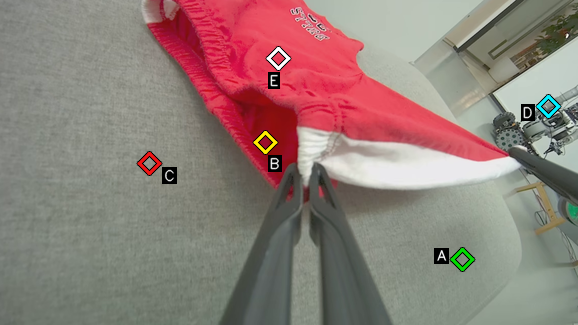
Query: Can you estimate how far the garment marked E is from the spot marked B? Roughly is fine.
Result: Roughly 0.10 m in a straight line.
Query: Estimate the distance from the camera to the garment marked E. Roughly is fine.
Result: Roughly 0.22 m from the viewpoint.
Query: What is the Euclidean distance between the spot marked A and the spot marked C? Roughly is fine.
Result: It comes to 0.34 m.
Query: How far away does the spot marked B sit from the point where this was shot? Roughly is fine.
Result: The camera is 0.16 m from the spot marked B.
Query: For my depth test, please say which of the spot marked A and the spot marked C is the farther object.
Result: The farther one is the spot marked A.
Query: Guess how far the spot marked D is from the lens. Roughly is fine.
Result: That's 2.12 m.
